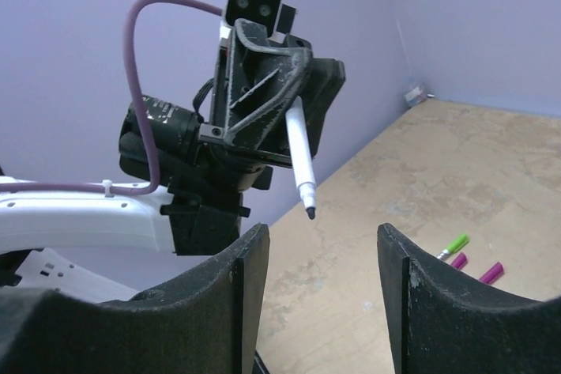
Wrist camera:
To grasp the magenta cap at [492, 273], the jaws have to slide right.
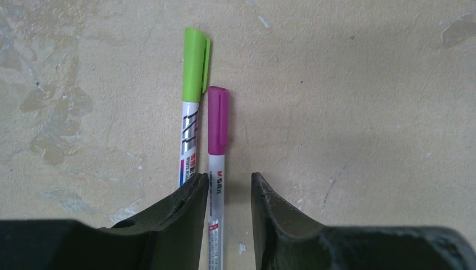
To grasp the green-capped pen at [195, 67], the jaws have to slide left.
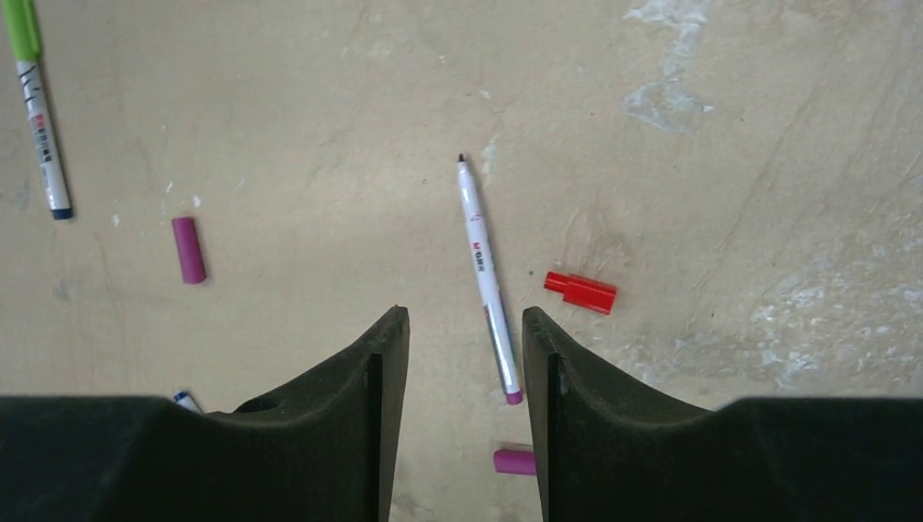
To grasp the magenta cap at [187, 249], the jaws have to slide left.
